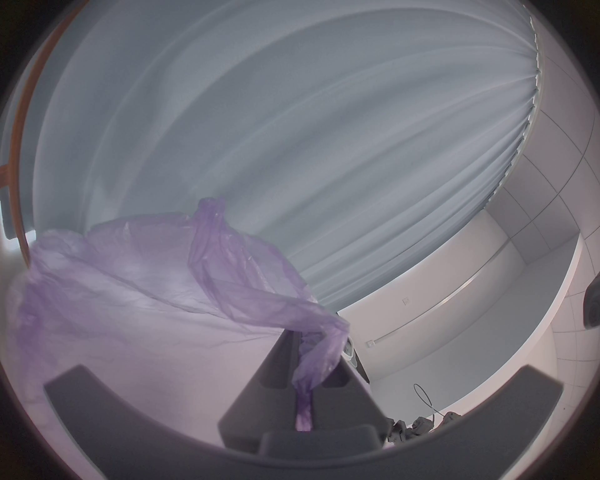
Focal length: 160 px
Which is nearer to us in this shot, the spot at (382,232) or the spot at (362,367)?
the spot at (382,232)
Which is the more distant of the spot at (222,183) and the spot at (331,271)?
the spot at (331,271)
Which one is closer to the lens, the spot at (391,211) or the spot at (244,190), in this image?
the spot at (244,190)
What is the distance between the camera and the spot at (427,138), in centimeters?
35.2 cm
